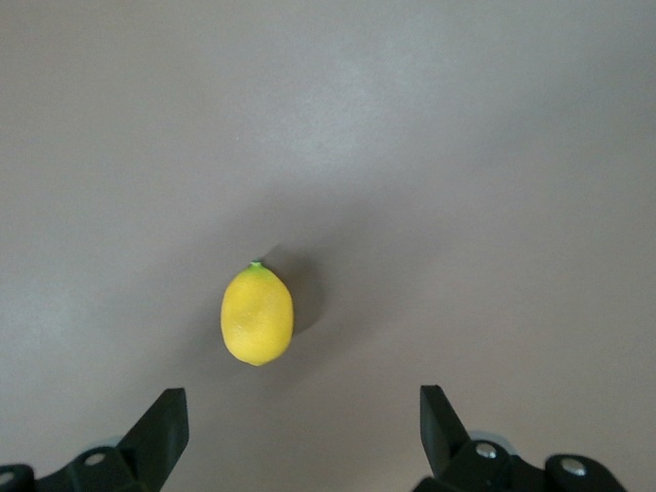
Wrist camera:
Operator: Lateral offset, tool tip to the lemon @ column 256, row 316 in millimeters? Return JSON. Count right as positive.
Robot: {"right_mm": -49}
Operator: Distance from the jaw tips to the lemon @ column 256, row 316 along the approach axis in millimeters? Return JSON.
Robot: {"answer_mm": 166}
